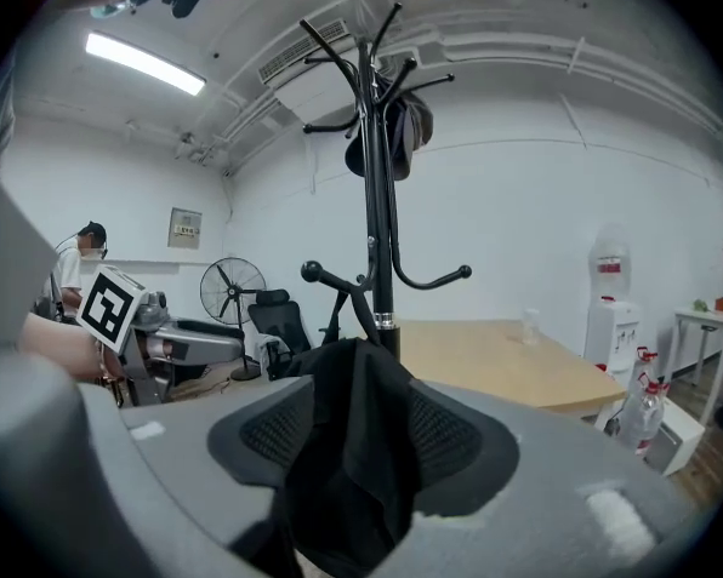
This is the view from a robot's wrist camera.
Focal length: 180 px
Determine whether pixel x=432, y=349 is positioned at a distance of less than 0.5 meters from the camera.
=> no
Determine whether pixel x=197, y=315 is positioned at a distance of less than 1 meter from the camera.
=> no
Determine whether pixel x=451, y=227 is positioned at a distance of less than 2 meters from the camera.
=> yes
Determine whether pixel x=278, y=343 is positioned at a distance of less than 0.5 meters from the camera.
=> no
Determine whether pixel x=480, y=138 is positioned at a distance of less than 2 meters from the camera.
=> yes
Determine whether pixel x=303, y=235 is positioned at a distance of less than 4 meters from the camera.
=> yes
